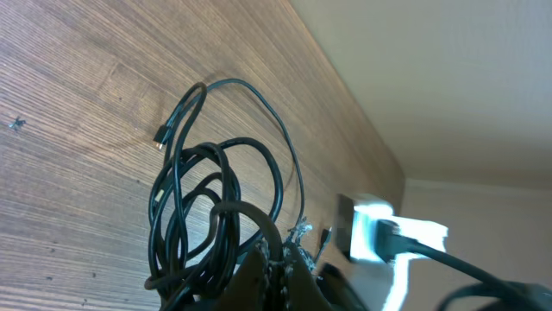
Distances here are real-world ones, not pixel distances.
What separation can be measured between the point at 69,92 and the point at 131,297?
0.732 ft

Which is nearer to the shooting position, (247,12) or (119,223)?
(119,223)

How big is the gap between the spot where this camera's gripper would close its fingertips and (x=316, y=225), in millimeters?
505

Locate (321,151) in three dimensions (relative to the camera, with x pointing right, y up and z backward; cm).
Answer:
(9.3, 1.0, -58.4)

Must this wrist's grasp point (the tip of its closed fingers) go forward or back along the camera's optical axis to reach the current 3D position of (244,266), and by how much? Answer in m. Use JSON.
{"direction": "back", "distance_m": 0.021}

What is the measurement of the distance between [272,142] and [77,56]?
0.943ft

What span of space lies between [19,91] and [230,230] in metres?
0.224

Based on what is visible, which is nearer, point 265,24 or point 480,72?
point 265,24

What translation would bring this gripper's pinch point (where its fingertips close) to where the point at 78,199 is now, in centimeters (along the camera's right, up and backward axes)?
(-19.0, -0.8, -17.1)

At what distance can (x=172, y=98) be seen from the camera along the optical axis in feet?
1.102

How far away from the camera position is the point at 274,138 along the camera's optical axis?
1.562 ft

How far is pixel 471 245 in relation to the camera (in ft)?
2.682

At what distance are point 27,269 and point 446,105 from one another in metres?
0.734

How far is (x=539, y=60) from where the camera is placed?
17.72 inches

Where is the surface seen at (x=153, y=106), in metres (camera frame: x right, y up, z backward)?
(-0.140, 0.057, -0.319)

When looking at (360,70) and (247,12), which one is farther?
(360,70)

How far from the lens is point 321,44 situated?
0.571m

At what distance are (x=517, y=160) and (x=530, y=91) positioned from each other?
287 mm

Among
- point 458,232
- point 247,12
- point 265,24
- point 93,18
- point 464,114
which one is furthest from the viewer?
point 458,232

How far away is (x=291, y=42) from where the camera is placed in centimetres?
50.2

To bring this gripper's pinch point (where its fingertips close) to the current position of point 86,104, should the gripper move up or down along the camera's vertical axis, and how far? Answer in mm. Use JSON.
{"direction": "up", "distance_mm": 84}

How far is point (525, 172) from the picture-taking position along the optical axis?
0.750 meters

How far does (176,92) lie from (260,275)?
31.3 cm

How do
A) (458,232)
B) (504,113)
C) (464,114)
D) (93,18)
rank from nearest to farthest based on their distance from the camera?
(93,18), (504,113), (464,114), (458,232)

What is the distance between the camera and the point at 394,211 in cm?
92.6

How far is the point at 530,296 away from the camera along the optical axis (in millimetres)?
159

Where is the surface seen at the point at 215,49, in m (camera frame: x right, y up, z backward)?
(-0.083, 0.145, -0.380)
